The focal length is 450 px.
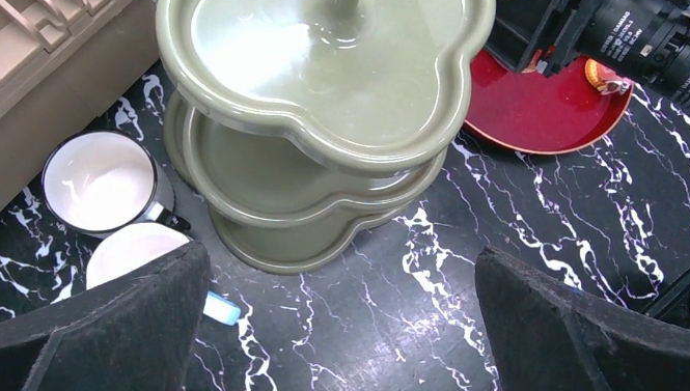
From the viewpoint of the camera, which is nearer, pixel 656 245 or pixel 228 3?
pixel 228 3

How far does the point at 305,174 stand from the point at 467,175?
252 millimetres

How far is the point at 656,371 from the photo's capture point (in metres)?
0.06

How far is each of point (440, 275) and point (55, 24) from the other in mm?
414

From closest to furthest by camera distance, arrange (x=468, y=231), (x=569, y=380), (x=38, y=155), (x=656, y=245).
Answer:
(x=569, y=380) → (x=38, y=155) → (x=468, y=231) → (x=656, y=245)

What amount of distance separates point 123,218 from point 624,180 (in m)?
0.58

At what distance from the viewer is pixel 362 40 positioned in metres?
0.27

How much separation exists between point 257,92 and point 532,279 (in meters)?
0.18

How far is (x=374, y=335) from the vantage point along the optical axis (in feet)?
1.55

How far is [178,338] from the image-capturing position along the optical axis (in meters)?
0.12

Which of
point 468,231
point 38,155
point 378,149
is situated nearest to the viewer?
point 378,149

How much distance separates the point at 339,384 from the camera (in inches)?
17.95

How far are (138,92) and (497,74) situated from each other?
42.3 cm

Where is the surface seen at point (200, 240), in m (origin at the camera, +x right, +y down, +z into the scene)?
(-0.148, 0.046, 0.462)

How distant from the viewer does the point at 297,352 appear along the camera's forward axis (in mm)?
455

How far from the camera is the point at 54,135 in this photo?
414 millimetres

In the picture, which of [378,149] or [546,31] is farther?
[546,31]

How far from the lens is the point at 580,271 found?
1.740 feet

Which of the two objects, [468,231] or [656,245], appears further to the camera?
[656,245]

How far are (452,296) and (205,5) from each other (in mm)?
384

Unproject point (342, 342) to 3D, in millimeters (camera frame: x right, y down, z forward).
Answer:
(-2, 153, 465)

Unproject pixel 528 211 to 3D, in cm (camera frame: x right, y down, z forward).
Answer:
(22.0, 1.9, 53.5)

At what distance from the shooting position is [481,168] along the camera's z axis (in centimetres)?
53.5
